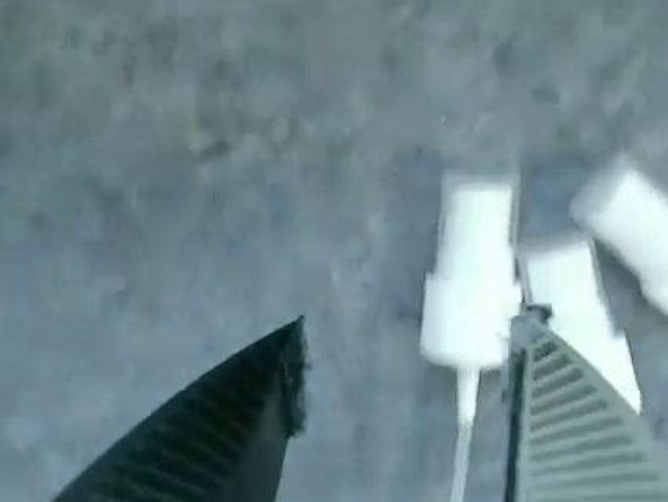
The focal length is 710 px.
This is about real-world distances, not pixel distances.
The spot at (x=55, y=72) and the spot at (x=311, y=124) are 7.1 cm apart.
The range from the camera to the spot at (x=226, y=13) is 17.7 cm.
Between the spot at (x=24, y=178) and the spot at (x=406, y=466), the distance is 13.1 cm.
